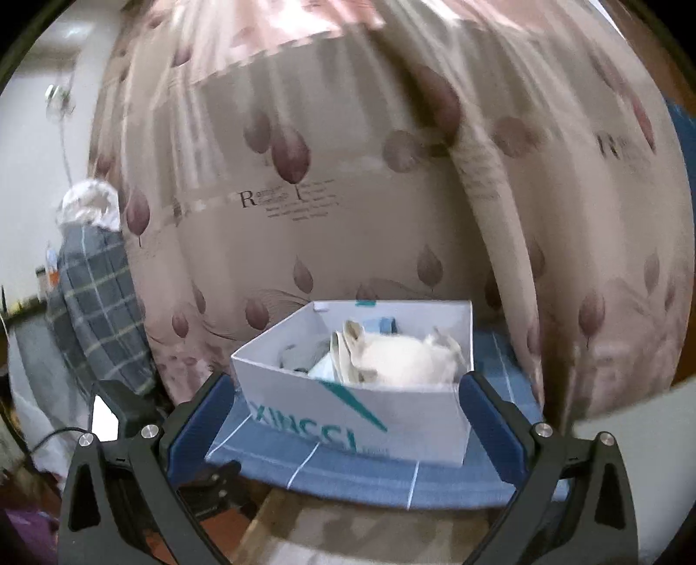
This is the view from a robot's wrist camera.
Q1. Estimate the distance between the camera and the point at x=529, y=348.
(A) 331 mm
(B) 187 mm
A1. (A)

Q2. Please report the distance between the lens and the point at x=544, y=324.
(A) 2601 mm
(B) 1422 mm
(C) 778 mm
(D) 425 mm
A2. (D)

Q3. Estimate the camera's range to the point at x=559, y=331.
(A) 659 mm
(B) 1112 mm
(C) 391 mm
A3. (C)

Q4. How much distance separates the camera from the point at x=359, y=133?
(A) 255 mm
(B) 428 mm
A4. (B)

